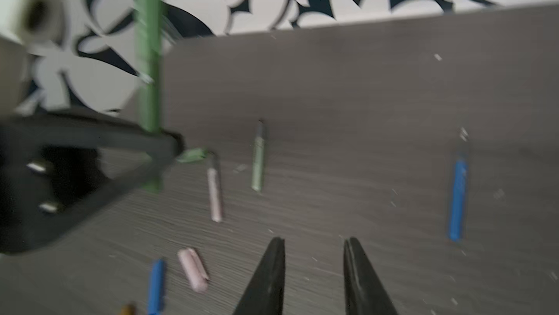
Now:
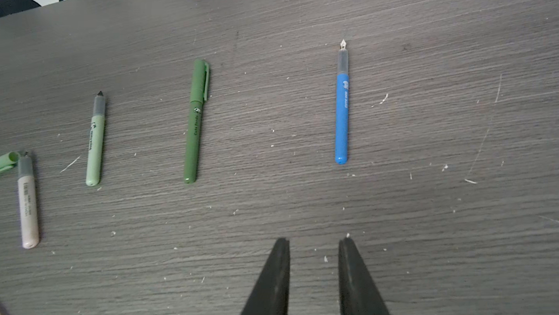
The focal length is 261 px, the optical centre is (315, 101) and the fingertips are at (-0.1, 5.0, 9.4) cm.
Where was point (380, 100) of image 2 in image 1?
[494, 194]
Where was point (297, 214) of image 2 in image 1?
[411, 267]
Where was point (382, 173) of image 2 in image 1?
[490, 260]
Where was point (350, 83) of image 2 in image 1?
[468, 172]
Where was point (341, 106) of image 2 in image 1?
[458, 191]
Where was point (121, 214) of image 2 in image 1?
[276, 219]
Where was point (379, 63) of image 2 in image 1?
[496, 158]
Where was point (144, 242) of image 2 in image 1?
[291, 246]
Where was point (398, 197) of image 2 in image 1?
[503, 285]
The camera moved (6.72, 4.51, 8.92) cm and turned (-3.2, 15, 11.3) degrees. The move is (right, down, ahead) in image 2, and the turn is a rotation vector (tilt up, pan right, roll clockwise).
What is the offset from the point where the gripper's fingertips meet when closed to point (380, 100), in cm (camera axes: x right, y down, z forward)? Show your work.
Match in image 1: (494, 194)
Lens distortion: small, but non-square pixels can throw off triangulation
Depth by eye ≈ 23.9 cm
Right of the camera = (x - centre x) × depth / focal length = (380 - 315) × 23.9 / 261 = 6.0 cm
Down from the camera = (y - centre y) × depth / focal length = (100 - 101) × 23.9 / 261 = -0.1 cm
From the fingertips = (right, down, depth) - fingertips = (6.0, -0.1, 23.9) - (-0.1, 5.0, 9.4) = (6.1, -5.1, 14.5) cm
If I closed now, would that point be between the fingertips? no
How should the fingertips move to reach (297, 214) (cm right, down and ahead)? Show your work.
Match in image 1: (411, 267)
Lens distortion: small
Without the rotation = (411, 267) rotated by (3.2, -15, -11.3) degrees = (363, 223)
Shift in x = 363 - 297 = 66 px
Pixels from centre = 363 - 315 = 48 px
Depth = (focal length × move right - pixels from centre × move ahead) / shift = (261 × 6.72 - 48 × 8.92) / 66 = (1753.92 - 428.16) / 66 = 1325.76 / 66 = 20.1 cm
Right of the camera ≈ -1.4 cm
Down from the camera ≈ 8.1 cm
From the fingertips = (right, down, depth) - fingertips = (-1.4, 8.1, 20.1) - (-0.1, 5.0, 9.4) = (-1.3, 3.1, 10.7) cm
If I closed now, would that point be between the fingertips? no
